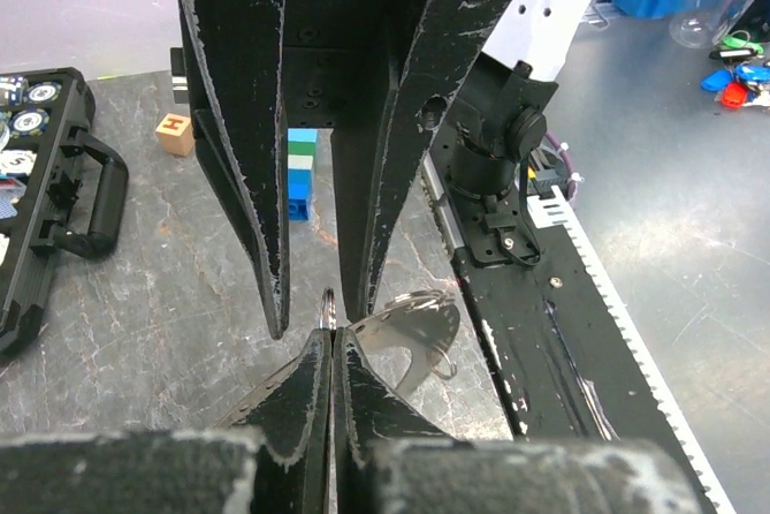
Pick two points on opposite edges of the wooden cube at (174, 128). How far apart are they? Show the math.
True size ~ 4.1 cm
Edges: (174, 114), (174, 153)
Size in pixels = 153 - 114 = 39 px
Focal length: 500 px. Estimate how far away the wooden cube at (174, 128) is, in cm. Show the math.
Depth = focal length * true size / size in pixels = 500 * 4.1 / 39 = 52.6 cm
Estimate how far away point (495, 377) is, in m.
0.41
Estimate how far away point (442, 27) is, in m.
0.11
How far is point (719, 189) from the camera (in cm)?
50.7
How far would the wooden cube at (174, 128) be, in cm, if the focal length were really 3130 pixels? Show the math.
Depth = focal length * true size / size in pixels = 3130 * 4.1 / 39 = 329.1 cm
